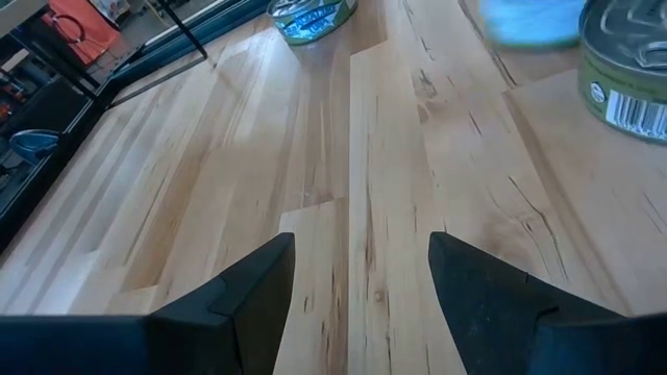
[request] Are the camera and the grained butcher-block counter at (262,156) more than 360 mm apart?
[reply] No.
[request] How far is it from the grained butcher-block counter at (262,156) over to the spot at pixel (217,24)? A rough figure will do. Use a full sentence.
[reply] The segment joining the grained butcher-block counter at (262,156) and the spot at pixel (217,24) has a length of 315 mm.
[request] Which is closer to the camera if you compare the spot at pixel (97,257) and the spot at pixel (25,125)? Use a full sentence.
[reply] The spot at pixel (97,257) and the spot at pixel (25,125) differ in depth, and the closer of them is the spot at pixel (97,257).
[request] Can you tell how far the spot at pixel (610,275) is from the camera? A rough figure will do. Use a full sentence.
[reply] The range from the camera to the spot at pixel (610,275) is 110 mm.
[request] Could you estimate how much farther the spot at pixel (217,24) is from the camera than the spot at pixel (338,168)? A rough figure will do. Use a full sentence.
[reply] Measured from the camera, the spot at pixel (217,24) sits behind the spot at pixel (338,168) by 258 mm.
